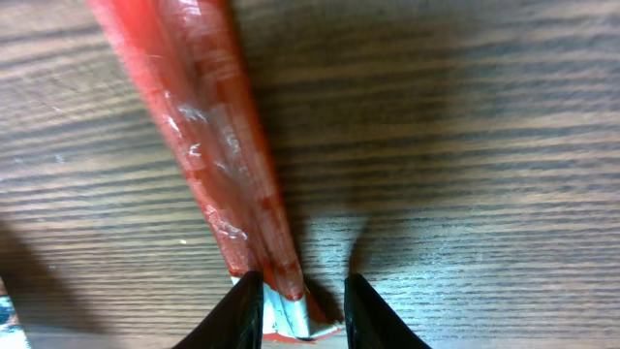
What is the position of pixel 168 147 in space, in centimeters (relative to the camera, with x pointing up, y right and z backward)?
(0.7, -4.0, -8.9)

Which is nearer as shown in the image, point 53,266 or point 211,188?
point 211,188

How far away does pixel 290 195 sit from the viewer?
90mm

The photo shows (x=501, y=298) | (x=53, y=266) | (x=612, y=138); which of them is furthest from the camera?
(x=53, y=266)

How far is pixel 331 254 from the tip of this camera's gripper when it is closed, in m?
0.01

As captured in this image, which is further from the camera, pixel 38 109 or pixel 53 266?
pixel 53 266

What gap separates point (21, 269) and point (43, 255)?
0.01m

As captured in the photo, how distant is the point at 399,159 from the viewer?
81mm

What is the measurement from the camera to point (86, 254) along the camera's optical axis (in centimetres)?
11.2

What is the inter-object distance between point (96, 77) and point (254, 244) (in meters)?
0.06

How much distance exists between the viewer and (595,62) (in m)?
0.07

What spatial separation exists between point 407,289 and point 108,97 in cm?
10.3

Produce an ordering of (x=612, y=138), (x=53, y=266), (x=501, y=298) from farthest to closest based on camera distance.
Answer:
(x=53, y=266) → (x=501, y=298) → (x=612, y=138)

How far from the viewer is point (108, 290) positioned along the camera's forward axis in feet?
0.39

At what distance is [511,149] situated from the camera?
0.08m

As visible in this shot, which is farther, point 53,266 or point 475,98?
point 53,266

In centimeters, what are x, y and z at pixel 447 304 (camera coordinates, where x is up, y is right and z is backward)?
(-4.1, 4.4, -9.7)

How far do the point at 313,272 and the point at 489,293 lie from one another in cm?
5.3

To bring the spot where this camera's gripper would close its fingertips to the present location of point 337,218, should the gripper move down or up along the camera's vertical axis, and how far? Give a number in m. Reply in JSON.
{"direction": "up", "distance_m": 0.022}

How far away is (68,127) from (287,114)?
6.6cm

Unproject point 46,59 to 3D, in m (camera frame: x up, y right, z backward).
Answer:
(0.030, -0.070, -0.084)

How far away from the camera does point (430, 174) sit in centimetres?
8.1

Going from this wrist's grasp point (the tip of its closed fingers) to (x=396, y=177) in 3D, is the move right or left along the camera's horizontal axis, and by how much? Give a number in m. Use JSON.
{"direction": "right", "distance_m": 0.024}

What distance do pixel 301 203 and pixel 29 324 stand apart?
13.7 cm

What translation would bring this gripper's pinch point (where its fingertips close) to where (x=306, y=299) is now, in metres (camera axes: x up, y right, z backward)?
(-0.006, 0.000, -0.006)

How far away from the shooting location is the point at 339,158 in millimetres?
83

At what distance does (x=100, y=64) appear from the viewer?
0.08 m
